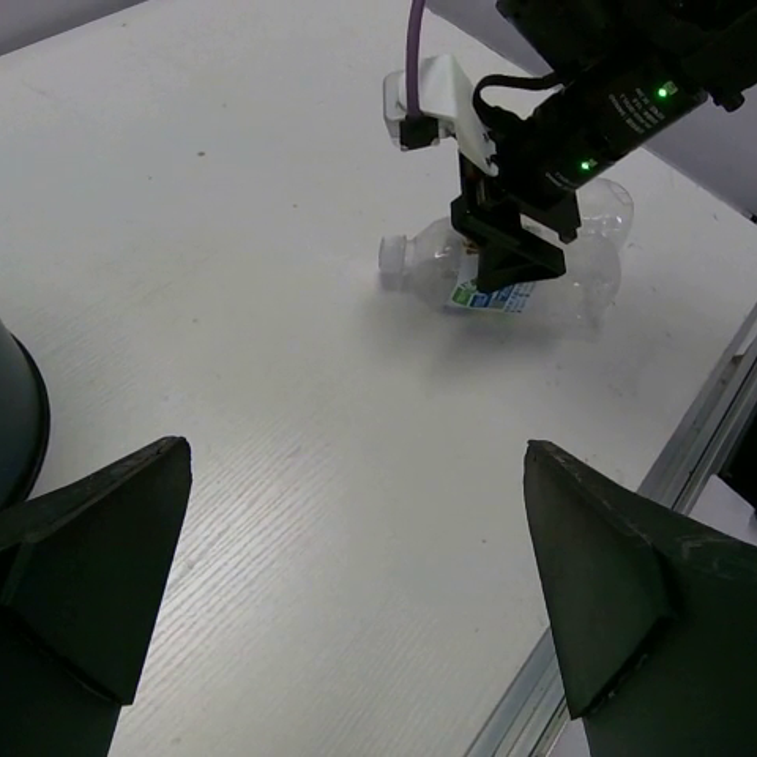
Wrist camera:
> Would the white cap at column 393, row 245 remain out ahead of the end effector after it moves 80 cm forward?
no
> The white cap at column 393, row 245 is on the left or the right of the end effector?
right
